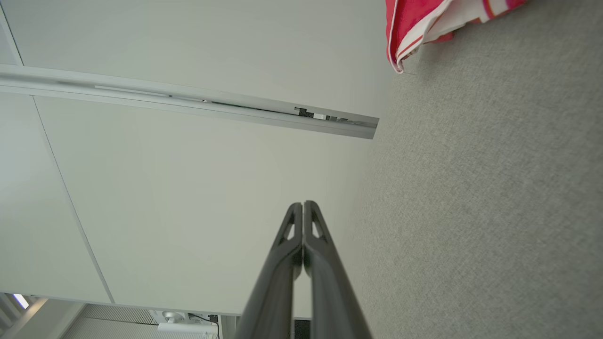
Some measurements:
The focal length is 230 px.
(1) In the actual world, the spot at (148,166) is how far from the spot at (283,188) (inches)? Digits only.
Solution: 15.1
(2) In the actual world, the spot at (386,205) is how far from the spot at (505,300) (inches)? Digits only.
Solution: 6.8
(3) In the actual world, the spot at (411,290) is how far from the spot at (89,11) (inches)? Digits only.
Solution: 29.3
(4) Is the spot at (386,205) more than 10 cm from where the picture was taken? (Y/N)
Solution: Y
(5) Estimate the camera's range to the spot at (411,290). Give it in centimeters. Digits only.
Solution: 22.7
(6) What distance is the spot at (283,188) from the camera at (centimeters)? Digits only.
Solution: 70.1
